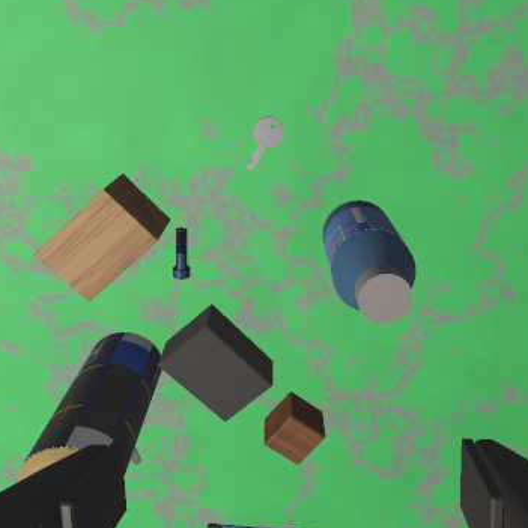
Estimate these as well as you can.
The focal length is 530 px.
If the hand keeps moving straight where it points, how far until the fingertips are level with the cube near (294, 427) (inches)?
about 10.7 in
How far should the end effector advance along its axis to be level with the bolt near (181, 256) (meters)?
about 0.256 m
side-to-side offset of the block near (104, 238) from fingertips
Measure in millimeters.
131 mm left
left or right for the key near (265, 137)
left
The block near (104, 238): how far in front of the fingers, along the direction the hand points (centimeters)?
about 21.3 cm
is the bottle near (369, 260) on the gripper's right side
yep
